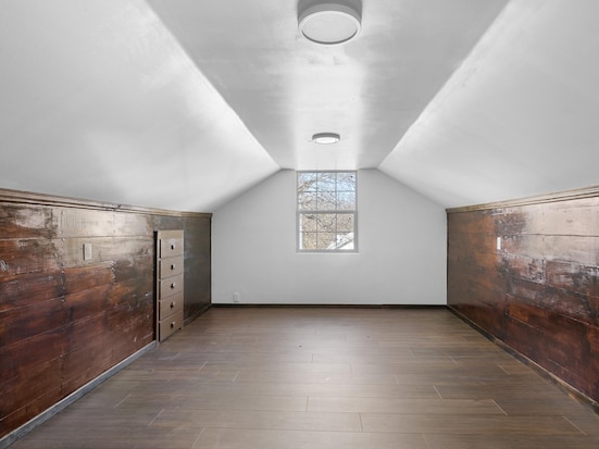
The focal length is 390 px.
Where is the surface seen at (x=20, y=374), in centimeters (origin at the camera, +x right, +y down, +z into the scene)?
(-153, 83, 217)

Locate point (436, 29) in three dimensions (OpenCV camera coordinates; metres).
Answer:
(0.56, -0.79, 1.57)

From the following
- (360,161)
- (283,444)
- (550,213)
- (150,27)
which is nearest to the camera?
(150,27)

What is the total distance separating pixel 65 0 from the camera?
4.04ft

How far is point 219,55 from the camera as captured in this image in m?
1.83

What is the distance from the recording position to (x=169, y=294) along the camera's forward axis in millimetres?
4119

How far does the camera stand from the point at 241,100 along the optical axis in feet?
8.14

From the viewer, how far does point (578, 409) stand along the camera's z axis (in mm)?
2393

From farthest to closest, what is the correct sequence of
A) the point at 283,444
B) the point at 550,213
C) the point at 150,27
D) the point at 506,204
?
1. the point at 506,204
2. the point at 550,213
3. the point at 283,444
4. the point at 150,27

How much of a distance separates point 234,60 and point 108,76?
1.85 feet

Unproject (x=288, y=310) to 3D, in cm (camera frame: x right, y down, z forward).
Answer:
(-15, 119, 535)

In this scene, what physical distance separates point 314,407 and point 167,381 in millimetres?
1189

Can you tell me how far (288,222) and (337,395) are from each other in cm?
316

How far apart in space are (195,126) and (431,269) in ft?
13.1

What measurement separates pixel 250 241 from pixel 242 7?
4.31m

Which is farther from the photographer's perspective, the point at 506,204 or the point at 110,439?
the point at 506,204

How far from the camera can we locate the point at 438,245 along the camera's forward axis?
539 cm

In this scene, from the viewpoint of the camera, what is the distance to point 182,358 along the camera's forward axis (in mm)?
3475

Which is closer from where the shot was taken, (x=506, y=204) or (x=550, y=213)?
(x=550, y=213)

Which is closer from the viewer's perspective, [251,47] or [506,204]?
[251,47]

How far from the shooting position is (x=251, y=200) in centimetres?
560

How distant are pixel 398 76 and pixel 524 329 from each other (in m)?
2.47

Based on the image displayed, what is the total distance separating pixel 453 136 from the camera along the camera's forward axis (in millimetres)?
2805
